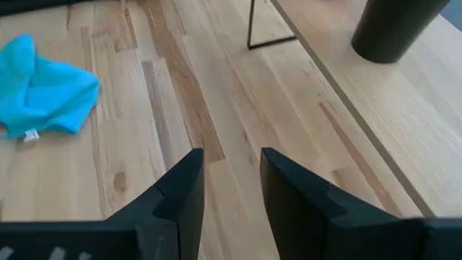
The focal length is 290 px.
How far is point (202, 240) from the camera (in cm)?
36.7
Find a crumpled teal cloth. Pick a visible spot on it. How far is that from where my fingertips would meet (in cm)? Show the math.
Where the fingertips would meet: pixel (237, 161), depth ≈ 10.9 cm
Crumpled teal cloth: pixel (28, 95), depth ≈ 45.7 cm
Ahead = object depth - fingertip depth = 45.7 - 10.9 = 34.8 cm
Right of the fingertips ≈ -29.3 cm
Down from the fingertips ≈ -4.3 cm
Total distance = sqrt(ahead^2 + right^2 + down^2) = sqrt(34.8^2 + (-29.3)^2 + (-4.3)^2) = 45.7 cm
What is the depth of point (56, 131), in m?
0.459
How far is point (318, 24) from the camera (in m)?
0.380
